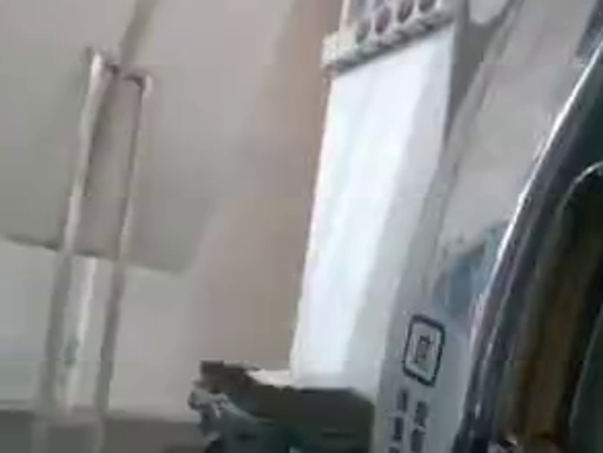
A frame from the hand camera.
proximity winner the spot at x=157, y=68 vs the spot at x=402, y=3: The spot at x=157, y=68
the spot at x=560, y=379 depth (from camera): 0.23 meters
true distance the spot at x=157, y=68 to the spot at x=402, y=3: 0.59 meters
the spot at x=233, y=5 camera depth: 1.26 meters
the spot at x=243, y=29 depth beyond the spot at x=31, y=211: 0.18 meters
